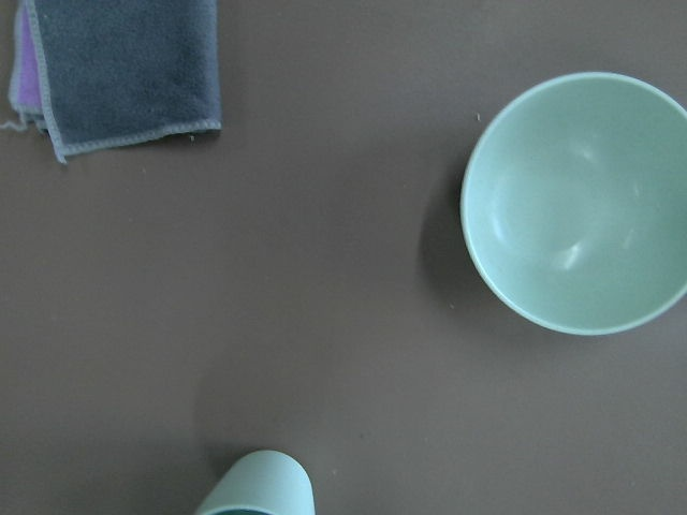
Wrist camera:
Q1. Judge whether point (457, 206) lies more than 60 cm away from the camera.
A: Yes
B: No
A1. B

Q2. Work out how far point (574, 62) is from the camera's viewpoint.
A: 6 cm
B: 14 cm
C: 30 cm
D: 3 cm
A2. C

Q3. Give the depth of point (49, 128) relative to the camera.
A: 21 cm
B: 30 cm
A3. B

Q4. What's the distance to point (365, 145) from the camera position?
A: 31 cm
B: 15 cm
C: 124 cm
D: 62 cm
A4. A

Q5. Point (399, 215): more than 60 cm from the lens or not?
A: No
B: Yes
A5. A

